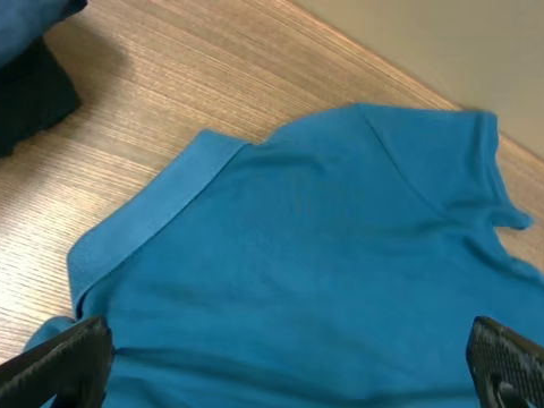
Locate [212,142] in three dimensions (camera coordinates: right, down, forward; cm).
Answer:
(-5.4, -5.6, 33.9)

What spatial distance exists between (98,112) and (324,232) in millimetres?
225

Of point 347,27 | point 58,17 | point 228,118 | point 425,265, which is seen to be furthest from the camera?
point 347,27

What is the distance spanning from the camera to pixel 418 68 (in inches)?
17.24

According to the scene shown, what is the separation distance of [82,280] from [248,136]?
186 millimetres

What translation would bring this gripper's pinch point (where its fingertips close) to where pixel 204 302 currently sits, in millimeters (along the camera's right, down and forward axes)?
(-59, 46, 208)

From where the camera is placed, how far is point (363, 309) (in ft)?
1.145

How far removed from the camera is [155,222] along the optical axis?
0.306m

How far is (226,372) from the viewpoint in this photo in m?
0.295

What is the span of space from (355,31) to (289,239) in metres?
0.261

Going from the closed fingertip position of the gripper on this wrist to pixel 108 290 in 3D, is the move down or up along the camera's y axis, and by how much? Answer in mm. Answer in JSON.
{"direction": "down", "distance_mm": 31}

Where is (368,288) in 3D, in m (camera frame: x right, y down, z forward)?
(0.096, 0.083, 0.357)

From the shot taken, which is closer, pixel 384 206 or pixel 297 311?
pixel 297 311

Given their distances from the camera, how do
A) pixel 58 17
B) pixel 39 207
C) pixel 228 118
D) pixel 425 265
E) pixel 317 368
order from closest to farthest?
1. pixel 58 17
2. pixel 39 207
3. pixel 317 368
4. pixel 228 118
5. pixel 425 265

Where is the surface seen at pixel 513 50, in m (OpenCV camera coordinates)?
(0.258, -0.163, 0.374)

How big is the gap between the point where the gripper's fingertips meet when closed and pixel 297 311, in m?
0.241

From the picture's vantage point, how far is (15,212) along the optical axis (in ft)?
0.904

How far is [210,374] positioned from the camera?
0.955ft

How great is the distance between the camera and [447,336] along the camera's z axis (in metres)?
0.374

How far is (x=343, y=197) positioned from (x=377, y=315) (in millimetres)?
121

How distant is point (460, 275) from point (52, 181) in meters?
0.407

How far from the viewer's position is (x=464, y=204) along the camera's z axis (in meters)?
0.425

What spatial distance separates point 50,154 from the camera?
0.293 meters

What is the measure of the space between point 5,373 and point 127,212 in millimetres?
245

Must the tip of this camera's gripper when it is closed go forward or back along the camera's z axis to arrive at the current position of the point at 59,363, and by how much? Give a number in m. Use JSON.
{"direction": "back", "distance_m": 0.019}

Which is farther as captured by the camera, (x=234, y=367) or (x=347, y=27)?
(x=347, y=27)

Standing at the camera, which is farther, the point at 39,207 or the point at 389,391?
the point at 389,391
